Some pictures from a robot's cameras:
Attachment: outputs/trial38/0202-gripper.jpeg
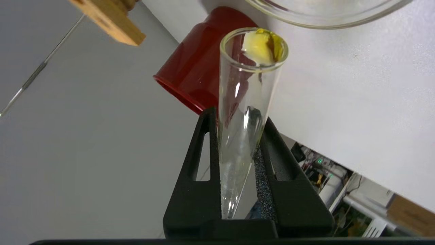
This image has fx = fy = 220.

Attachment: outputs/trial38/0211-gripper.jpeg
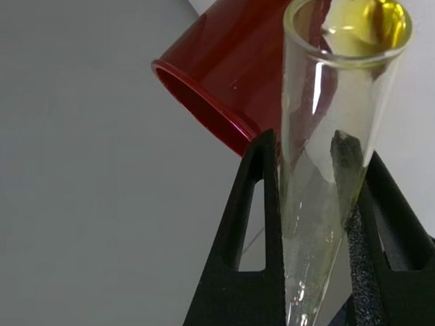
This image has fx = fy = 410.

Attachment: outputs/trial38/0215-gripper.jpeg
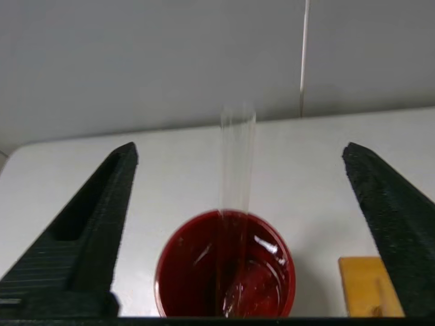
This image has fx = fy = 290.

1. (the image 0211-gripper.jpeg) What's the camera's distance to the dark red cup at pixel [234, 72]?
Around 0.176 m.
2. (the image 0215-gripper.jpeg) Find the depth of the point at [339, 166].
0.295 m from the camera.
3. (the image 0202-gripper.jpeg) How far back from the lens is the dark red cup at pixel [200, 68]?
The camera is 0.183 m from the dark red cup at pixel [200, 68].
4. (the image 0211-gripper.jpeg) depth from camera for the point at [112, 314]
0.504 m.
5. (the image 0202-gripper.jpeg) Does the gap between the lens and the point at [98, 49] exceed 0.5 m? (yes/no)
No.
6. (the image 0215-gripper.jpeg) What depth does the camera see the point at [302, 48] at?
Maybe 0.265 m.
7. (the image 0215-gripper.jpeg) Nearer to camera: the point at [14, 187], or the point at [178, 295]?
The point at [178, 295] is nearer the lens.
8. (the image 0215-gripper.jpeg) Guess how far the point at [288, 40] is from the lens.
Looks like 0.259 m.
